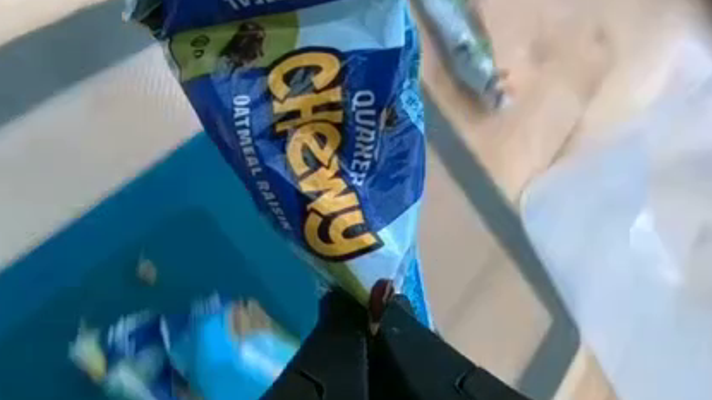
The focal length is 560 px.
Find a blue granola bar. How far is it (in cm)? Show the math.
Location: (297, 126)
Edges: (235, 173), (416, 51)
Span in the image = √((416 - 235)² + (173 - 51)²) = 218 px
Physical span ≈ 3.5 cm
Distance from the camera = focal length · physical span / span in the image = 560 · 3.5 / 218 = 9.0 cm
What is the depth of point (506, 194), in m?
0.331
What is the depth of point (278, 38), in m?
0.087
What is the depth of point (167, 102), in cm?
24.2
